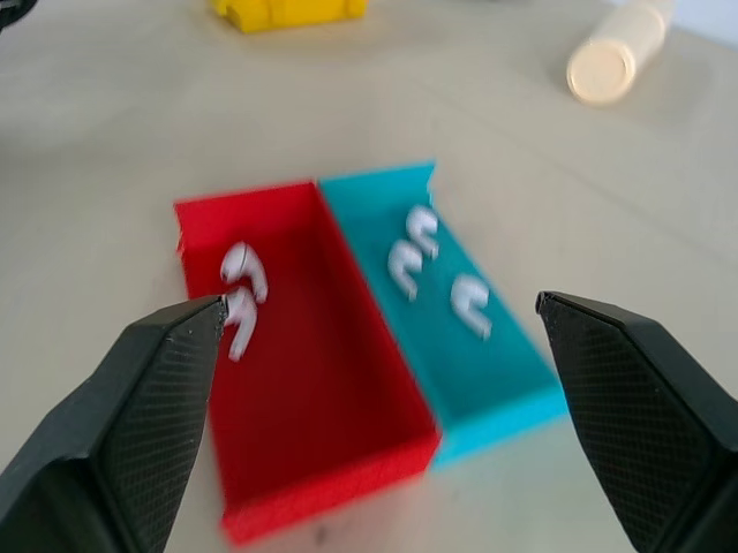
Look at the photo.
Q: Is point (x=581, y=105) nearer the camera than point (x=112, y=507) is?
1: No
2: Yes
A: 1
Q: How much distance separates the camera from point (x=650, y=43)?
1: 0.419 m
2: 0.671 m
3: 1.726 m
4: 1.077 m
A: 1
Q: Which object has the greater depth, point (x=680, y=437) or point (x=364, y=310)?
1: point (x=680, y=437)
2: point (x=364, y=310)
A: 2
Q: Can you measure point (x=467, y=356) to point (x=573, y=415)?
1: 0.174 m
2: 0.119 m
A: 2
Q: Depth comparison between point (x=467, y=356) and point (x=573, y=415): which is farther?
1: point (x=467, y=356)
2: point (x=573, y=415)
A: 1
Q: Let me check the distance from point (x=650, y=43) to point (x=112, y=507).
1: 1.158 m
2: 0.532 m
3: 0.785 m
A: 2
Q: How far apart, point to point, are point (x=680, y=437) and point (x=364, y=310)?
1: 0.159 m
2: 0.033 m
3: 0.095 m
4: 0.056 m
A: 1
